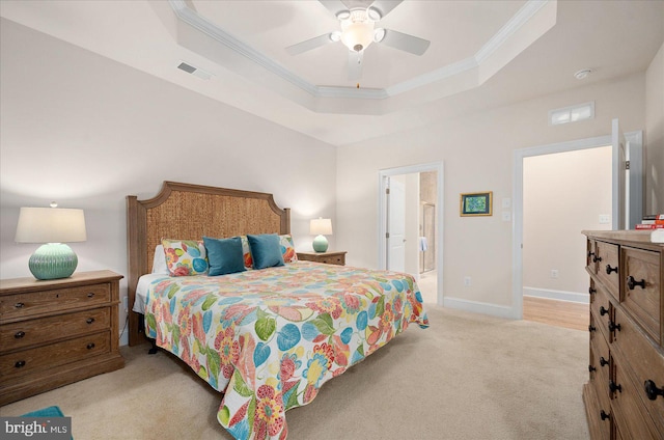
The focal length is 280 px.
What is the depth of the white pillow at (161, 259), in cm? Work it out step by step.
Edge pixels: (161, 244), (160, 274)
Physical size ≈ 30.7 cm
Size in pixels = √((161 - 160)² + (274 - 244)²) = 30 px
Depth = focal length · physical size / size in pixels = 280 · 30.7 / 30 = 286.5 cm
